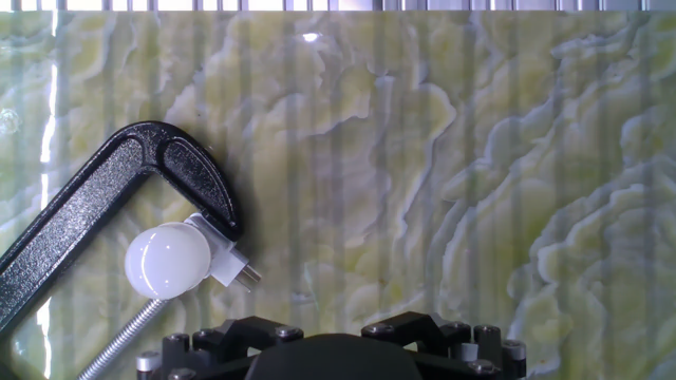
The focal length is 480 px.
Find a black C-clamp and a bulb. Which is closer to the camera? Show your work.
Black C-clamp: pixel (149, 148), depth ~ 40.1 cm
Bulb: pixel (167, 259), depth ~ 31.4 cm
Compare the depths: 31.4 < 40.1
Closer: bulb
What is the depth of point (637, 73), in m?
0.425
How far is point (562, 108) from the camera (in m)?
0.424
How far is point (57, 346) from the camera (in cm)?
41.5
